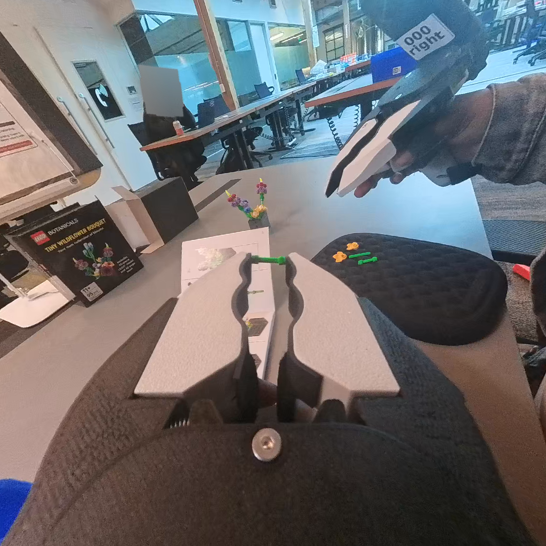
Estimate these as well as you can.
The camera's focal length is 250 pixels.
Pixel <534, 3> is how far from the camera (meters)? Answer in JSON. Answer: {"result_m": 4.106}
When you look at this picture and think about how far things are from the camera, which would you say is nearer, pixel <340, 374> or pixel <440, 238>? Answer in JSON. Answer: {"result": "pixel <340, 374>"}
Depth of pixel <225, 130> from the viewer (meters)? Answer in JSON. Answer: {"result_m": 2.737}
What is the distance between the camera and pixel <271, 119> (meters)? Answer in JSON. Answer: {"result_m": 3.961}
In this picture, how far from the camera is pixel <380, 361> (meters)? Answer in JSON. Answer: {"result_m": 0.070}
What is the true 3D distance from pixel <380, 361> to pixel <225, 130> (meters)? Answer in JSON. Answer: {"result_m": 3.156}
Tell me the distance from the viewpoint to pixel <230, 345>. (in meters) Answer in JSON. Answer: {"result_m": 0.075}
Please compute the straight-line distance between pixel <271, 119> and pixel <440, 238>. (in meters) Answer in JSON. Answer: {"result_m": 4.379}
